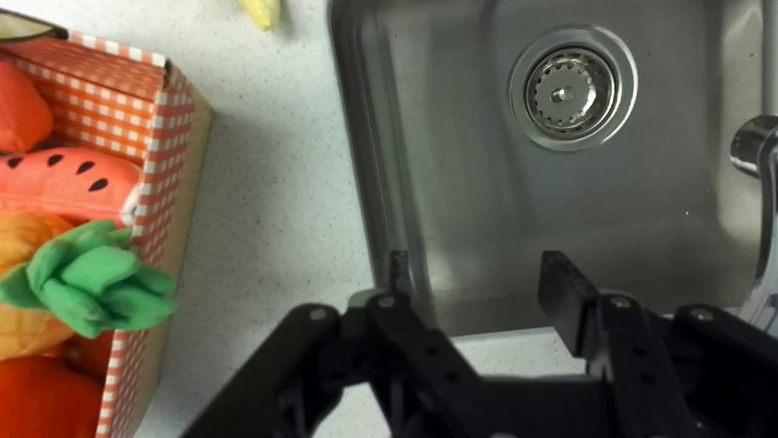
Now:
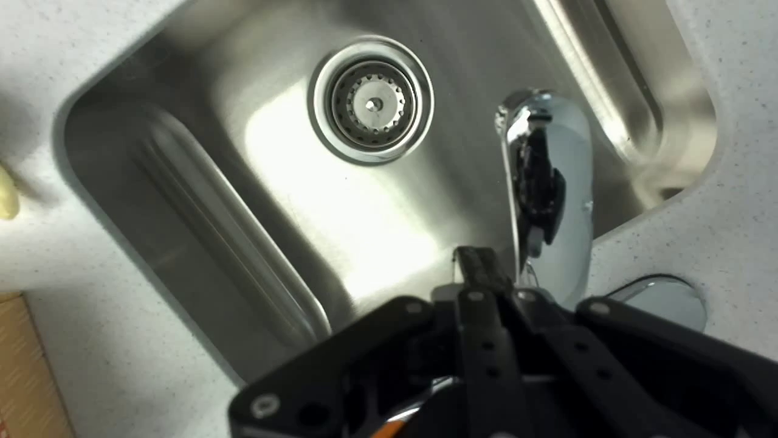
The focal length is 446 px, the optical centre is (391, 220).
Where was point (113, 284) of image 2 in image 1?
[314, 144]
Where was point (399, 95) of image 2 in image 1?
[590, 95]
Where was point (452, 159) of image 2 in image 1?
[616, 177]
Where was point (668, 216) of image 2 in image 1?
out of view
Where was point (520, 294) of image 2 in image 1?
on the gripper
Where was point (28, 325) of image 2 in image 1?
[204, 147]
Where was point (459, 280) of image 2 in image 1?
on the gripper
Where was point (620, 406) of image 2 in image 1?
on the gripper
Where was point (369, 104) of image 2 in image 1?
[562, 91]
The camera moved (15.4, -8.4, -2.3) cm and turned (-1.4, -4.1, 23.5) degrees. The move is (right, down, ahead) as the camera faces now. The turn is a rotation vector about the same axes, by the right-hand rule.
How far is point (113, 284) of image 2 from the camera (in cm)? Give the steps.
Match in image 1: (314, 144)
Lens distortion: small
Without the rotation = (314, 144) rotated by (1.4, 4.1, -23.5) degrees = (320, 164)
Parallax in x = 320 - 113 = 207 px
Pixels from centre = 320 - 391 = -71 px
Depth = (focal length * move right - pixels from centre * move ahead) / parallax = (446 * 15.4 - (-71) * (-2.3)) / 207 = (6868.4 - 163.3) / 207 = 6705.1 / 207 = 32.4 cm
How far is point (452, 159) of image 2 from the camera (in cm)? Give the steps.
Match in image 1: (616, 177)
Lens distortion: small
Without the rotation = (616, 177) rotated by (1.4, 4.1, -23.5) degrees = (618, 68)
Parallax in x = 618 - 452 = 166 px
Pixels from centre = 618 - 391 = 227 px
Depth = (focal length * move right - pixels from centre * move ahead) / parallax = (446 * 15.4 - 227 * (-2.3)) / 166 = (6868.4 - (-522.1)) / 166 = 7390.5 / 166 = 44.5 cm
